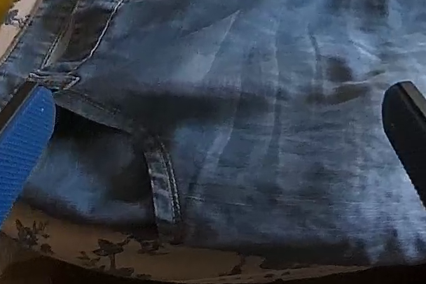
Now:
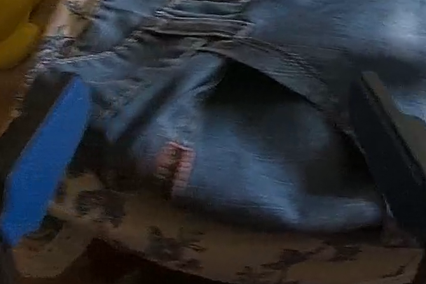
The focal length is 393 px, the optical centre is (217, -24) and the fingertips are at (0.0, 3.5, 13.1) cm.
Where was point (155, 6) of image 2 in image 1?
[32, 69]
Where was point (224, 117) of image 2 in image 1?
[65, 146]
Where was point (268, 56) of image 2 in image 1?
[78, 102]
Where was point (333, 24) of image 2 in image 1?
[130, 72]
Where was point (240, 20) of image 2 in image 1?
[73, 76]
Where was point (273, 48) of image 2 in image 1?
[81, 95]
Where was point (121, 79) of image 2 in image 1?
out of view
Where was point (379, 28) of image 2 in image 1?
[168, 72]
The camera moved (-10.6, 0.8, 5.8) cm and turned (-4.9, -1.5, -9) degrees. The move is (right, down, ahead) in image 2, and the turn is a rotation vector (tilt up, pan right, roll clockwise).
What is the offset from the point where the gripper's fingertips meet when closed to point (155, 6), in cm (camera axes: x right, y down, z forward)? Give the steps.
Same point in image 1: (32, 69)
Lens distortion: too large to triangulate
Depth ≈ 22.0 cm
Right of the camera = (x − centre x) × depth ÷ focal length = (155 − 217) × 22.0 ÷ 393 = -3.5 cm
Down from the camera = (y − centre y) × depth ÷ focal length = (6 − (-24)) × 22.0 ÷ 393 = 1.7 cm
Offset = (right, down, depth) − fingertips = (-3.5, 1.7, 22.0) − (0.0, 3.5, 13.1) = (-3.5, -1.8, 8.9) cm
Between the fingers? no
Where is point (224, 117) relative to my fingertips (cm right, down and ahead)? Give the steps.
Same point in image 1: (65, 146)
Lens distortion: too large to triangulate
Depth ≈ 16.4 cm
Right of the camera ≈ 0.3 cm
Down from the camera ≈ 6.1 cm
Offset = (right, down, depth) − fingertips = (0.3, 6.1, 16.4) − (0.0, 3.5, 13.1) = (0.3, 2.6, 3.3) cm
Between the fingers? no
